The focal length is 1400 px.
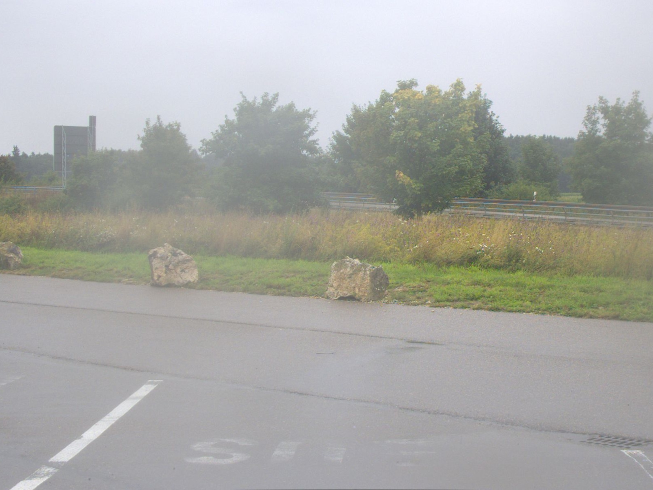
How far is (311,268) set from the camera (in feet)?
77.7

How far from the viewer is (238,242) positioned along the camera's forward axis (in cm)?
2683

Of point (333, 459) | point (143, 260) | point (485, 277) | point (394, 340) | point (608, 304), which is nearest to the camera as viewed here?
point (333, 459)

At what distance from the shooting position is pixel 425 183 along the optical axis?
2172 inches

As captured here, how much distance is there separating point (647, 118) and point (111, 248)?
181 ft

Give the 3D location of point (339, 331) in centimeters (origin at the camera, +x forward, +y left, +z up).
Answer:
(1613, -15, -99)

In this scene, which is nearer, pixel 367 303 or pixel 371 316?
pixel 371 316

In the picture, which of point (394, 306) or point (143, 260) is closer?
point (394, 306)

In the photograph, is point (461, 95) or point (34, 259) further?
point (461, 95)

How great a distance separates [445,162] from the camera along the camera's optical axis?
182ft

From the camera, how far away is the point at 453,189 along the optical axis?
55.5 meters

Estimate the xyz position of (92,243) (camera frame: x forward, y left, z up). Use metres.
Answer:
(30.62, 5.10, 0.02)

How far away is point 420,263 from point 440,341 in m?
7.95

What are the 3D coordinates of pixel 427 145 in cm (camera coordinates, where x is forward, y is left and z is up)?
(5501, -400, 391)

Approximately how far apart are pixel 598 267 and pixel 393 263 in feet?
12.9

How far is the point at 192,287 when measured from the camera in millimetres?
23179

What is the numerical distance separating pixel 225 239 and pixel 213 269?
3.64 metres

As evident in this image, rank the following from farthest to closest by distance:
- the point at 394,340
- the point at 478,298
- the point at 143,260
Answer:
the point at 143,260 > the point at 478,298 > the point at 394,340

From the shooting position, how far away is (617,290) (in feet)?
62.6

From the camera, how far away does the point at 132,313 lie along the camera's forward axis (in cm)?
1911

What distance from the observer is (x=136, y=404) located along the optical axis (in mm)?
11438

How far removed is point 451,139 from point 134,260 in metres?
30.2

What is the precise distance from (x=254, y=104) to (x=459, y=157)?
2559cm
